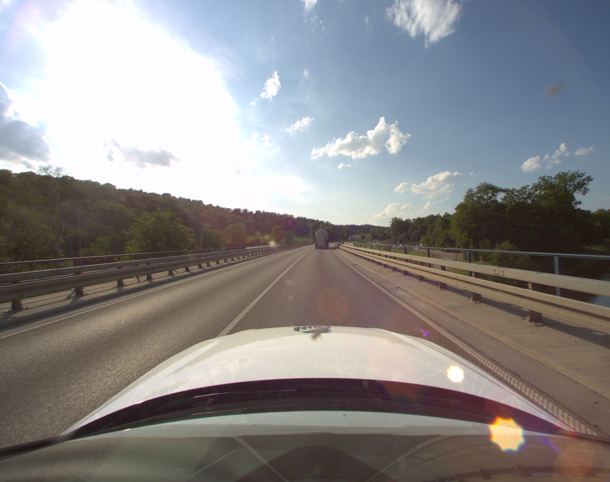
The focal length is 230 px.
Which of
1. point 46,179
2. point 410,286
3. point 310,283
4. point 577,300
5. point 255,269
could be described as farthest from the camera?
point 46,179

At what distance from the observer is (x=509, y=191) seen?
228 ft

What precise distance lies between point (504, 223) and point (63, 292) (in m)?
75.3

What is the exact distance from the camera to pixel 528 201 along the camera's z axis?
213ft

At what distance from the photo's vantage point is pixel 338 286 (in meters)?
7.78

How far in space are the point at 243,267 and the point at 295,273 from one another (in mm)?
4177

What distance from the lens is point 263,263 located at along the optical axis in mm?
15984

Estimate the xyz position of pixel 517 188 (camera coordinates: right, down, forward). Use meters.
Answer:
(62.49, -15.04, 68.42)

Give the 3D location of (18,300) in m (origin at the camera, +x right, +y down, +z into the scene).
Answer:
(-6.45, 1.34, 5.07)

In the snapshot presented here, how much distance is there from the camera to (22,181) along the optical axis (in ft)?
100

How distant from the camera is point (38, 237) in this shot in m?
34.0

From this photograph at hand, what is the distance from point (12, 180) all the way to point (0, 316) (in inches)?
1712

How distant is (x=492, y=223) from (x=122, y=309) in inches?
2834

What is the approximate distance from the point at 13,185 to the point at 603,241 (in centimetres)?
14805

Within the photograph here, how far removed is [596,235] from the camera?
78.4m

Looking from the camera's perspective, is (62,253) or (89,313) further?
(62,253)

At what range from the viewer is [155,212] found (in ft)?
124

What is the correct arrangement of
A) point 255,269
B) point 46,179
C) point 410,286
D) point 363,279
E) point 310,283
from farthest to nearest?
point 46,179 → point 255,269 → point 363,279 → point 310,283 → point 410,286

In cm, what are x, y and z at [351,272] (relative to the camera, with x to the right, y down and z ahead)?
(208, 160, 1117)

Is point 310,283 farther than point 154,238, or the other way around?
point 154,238

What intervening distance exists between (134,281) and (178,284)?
209 centimetres

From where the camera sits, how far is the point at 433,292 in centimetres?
610

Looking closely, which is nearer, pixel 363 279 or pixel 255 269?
pixel 363 279
